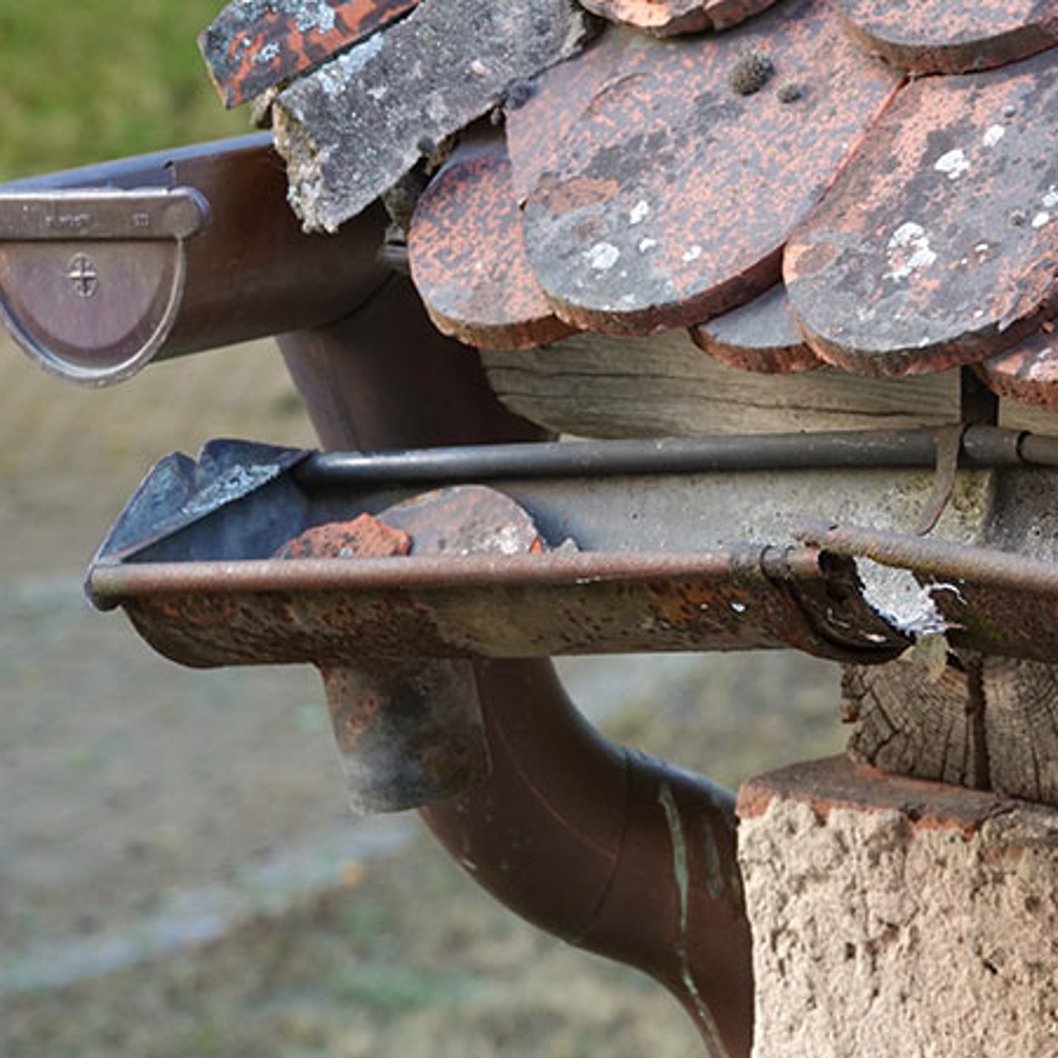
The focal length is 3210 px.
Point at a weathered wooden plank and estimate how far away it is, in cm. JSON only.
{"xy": [699, 393], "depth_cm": 175.5}
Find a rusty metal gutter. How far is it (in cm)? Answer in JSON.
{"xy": [161, 257], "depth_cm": 167.5}
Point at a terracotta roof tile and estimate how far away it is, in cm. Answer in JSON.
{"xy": [976, 208], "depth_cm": 150.4}
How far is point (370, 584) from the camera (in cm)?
155.7
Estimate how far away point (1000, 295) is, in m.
1.464
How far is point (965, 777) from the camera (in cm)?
192.0
